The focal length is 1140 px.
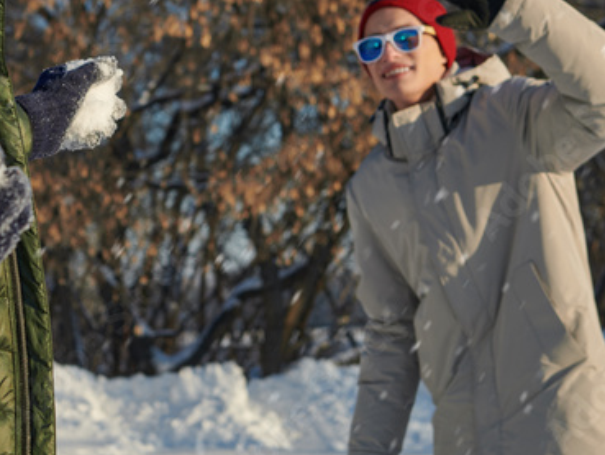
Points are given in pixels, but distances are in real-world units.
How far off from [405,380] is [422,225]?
51cm

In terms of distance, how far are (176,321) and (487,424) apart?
12813 mm

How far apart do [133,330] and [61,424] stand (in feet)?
14.6

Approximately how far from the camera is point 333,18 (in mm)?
13366

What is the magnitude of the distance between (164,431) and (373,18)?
24.7 feet

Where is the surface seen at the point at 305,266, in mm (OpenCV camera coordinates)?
(25, 518, 15518)

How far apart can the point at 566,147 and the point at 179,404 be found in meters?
8.27

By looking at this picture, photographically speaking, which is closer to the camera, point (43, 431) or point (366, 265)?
point (43, 431)

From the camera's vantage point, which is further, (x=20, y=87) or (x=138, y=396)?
(x=20, y=87)

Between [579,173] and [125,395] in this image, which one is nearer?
[125,395]

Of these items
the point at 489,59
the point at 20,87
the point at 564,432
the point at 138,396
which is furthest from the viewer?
the point at 20,87

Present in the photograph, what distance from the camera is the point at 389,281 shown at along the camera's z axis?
3.68 m

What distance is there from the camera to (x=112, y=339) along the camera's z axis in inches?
630

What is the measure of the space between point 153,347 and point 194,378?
449cm

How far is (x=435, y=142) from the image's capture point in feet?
11.7

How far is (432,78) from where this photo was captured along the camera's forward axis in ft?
12.0

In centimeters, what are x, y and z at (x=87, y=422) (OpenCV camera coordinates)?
(-199, 179, 1054)

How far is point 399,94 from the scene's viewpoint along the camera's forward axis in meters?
3.65

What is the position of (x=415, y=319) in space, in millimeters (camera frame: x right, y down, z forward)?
(341, 278, 3606)

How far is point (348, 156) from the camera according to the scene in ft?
44.8

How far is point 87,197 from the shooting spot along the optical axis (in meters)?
13.6

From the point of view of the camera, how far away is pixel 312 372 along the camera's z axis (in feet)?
40.1

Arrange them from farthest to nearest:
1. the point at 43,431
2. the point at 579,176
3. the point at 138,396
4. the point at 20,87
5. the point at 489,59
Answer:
the point at 579,176
the point at 20,87
the point at 138,396
the point at 489,59
the point at 43,431
